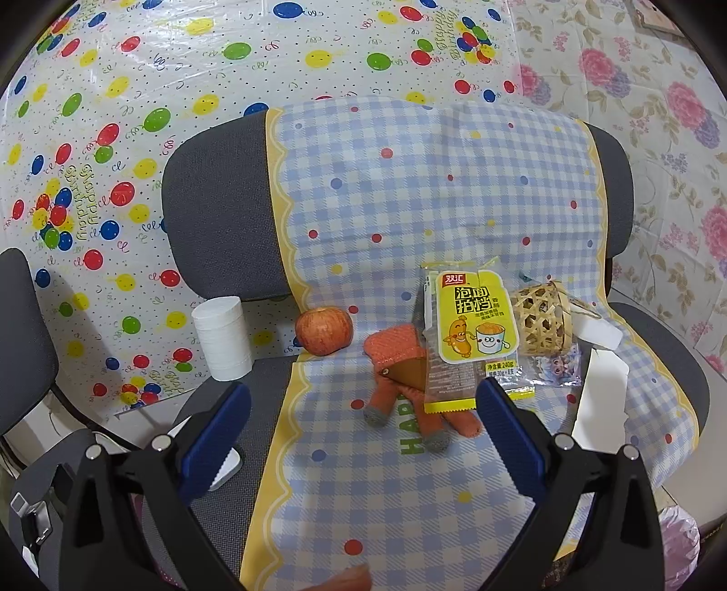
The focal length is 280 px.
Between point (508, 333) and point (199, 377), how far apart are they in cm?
63.6

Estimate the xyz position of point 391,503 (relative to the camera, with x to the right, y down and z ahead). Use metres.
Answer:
(0.026, 0.174, 0.203)

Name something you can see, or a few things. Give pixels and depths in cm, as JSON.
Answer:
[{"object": "chair", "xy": [213, 200], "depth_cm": 33.2}, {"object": "orange glove", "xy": [409, 382], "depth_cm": 30.6}]

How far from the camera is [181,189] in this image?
1.060 ft

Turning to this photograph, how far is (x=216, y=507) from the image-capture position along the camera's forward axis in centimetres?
20.0

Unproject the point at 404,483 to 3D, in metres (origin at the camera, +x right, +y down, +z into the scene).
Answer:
(0.039, 0.162, 0.218)

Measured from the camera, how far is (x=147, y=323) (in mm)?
465

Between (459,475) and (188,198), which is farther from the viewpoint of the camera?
(188,198)

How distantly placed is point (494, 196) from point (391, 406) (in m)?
0.326

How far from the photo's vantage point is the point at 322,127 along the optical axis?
1.046 feet

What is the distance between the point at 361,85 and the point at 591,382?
0.622 m

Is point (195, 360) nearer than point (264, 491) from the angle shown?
No

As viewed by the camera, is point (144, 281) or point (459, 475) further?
point (144, 281)

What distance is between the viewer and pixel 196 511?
0.191 meters

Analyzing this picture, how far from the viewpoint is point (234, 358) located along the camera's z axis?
1.164ft

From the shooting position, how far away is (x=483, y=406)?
0.324ft

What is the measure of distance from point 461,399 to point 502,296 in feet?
0.402

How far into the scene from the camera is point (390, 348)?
1.185ft
